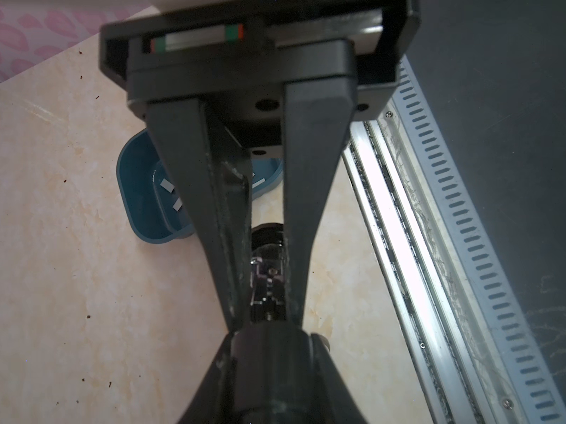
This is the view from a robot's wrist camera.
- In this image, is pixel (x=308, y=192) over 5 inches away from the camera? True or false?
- False.
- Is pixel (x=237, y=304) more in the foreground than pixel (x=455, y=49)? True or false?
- True.
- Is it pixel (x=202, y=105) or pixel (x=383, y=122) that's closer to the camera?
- Pixel (x=202, y=105).
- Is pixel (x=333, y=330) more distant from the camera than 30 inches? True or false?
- False.
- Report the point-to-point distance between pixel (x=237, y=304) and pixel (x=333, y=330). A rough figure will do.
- 11 inches.
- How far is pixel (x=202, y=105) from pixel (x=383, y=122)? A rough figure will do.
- 13 inches.
